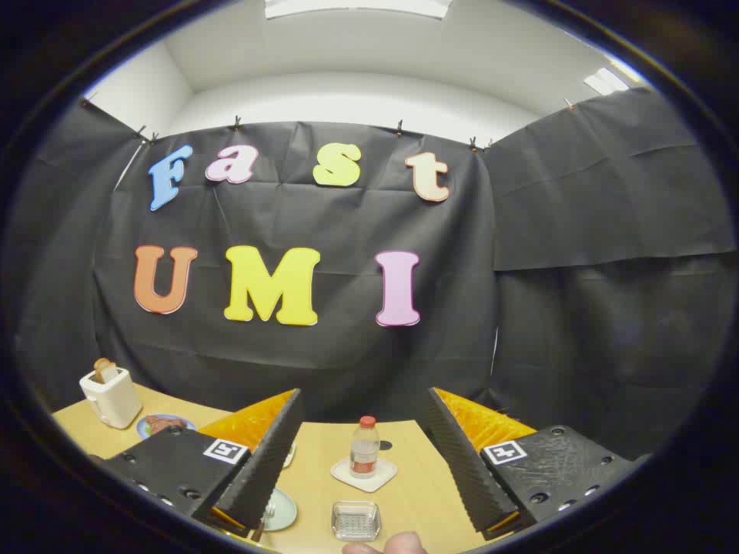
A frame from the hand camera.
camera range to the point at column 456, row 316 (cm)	90
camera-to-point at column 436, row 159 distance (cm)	99
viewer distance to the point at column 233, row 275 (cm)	75
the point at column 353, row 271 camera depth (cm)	85
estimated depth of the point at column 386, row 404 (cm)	81
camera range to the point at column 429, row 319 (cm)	89
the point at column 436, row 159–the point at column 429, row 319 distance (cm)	81
